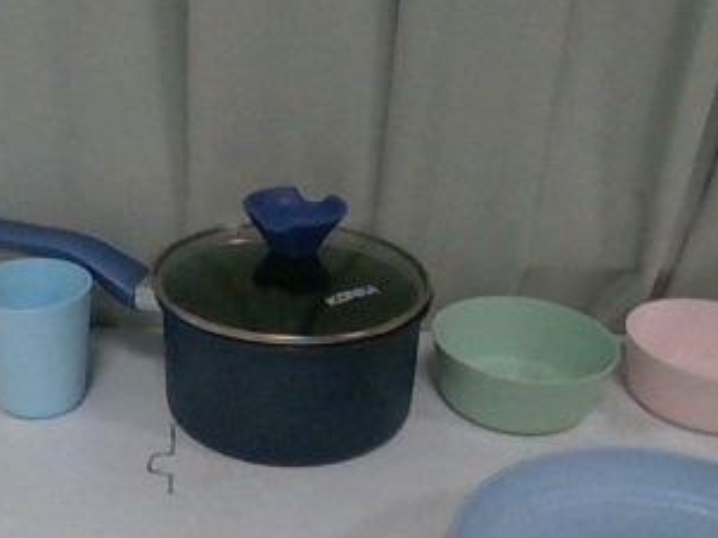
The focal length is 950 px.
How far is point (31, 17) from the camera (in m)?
0.559
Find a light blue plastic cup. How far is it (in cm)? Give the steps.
Location: (39, 359)
Opposite edges: (28, 259), (28, 418)
Size in the image = 418 - 259 = 159 px
Actual size ≈ 10.1 cm
Depth = focal length * actual size / size in the image = 950 * 10.1 / 159 = 60.3 cm
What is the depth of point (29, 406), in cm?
59.3
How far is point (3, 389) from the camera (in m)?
0.590
